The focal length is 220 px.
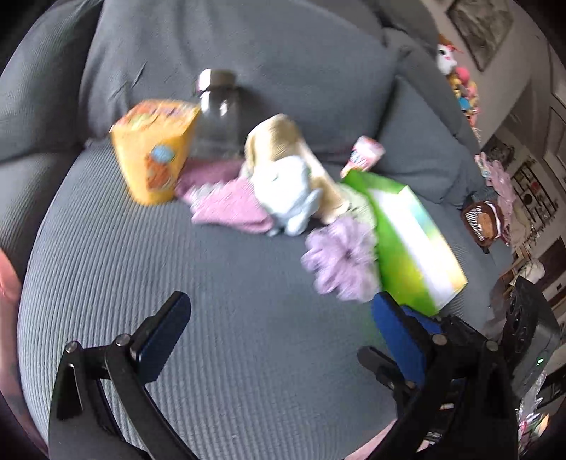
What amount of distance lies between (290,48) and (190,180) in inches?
11.40

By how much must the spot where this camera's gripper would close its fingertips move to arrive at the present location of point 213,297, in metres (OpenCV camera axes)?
(-0.073, 0.033, 0.080)

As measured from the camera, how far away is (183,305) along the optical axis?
99 millimetres

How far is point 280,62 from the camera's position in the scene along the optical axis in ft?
0.959

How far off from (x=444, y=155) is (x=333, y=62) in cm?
66.4

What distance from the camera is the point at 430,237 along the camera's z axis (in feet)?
1.310

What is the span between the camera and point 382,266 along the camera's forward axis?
300mm

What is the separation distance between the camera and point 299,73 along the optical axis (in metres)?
0.314

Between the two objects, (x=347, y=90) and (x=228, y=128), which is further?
(x=347, y=90)

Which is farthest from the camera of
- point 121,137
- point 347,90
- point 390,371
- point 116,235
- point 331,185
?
point 347,90

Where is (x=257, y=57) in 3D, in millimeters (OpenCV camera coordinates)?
(-44, -290, 274)

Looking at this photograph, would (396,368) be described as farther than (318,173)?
No

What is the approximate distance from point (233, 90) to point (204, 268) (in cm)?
25.2

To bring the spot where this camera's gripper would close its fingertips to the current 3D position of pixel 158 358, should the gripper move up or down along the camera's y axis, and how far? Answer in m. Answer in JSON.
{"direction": "down", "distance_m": 0.018}

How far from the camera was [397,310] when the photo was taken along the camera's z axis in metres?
0.088

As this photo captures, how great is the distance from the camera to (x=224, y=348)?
18.1cm

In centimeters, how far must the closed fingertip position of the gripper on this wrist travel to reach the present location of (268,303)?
11.0

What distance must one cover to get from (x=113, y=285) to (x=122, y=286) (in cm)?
1.2

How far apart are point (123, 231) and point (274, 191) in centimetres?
19.1

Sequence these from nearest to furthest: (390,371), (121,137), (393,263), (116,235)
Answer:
(390,371) < (121,137) < (116,235) < (393,263)

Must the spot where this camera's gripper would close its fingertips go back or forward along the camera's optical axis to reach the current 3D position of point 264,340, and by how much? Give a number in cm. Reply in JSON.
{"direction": "forward", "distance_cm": 7.0}

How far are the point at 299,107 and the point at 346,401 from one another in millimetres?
460

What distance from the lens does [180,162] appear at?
231 mm

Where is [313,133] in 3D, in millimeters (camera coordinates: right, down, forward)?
(61, -202, 410)

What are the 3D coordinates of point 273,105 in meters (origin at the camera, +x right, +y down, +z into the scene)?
(-0.017, -0.223, 0.339)

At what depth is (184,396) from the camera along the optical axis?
13.5cm

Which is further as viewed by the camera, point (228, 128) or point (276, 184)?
point (228, 128)
